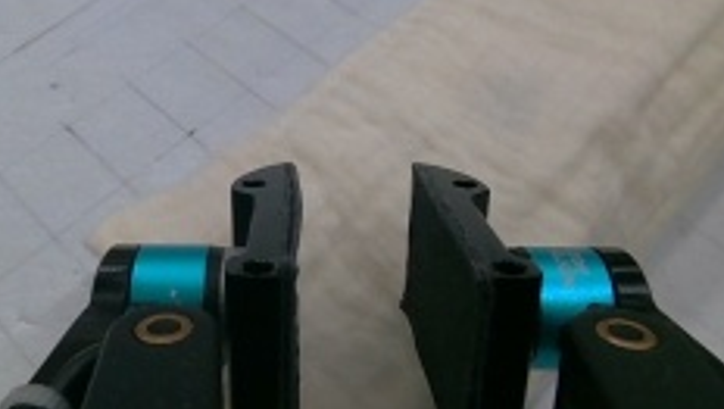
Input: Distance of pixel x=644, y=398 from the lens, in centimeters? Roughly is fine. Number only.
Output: 6
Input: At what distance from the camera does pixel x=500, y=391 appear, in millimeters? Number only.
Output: 80
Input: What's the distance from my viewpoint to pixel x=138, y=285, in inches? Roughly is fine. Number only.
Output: 3
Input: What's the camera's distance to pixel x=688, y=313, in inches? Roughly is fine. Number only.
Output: 6
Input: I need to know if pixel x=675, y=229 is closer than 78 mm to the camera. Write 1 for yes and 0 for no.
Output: 0
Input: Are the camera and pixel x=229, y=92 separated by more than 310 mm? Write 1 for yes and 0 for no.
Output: 0
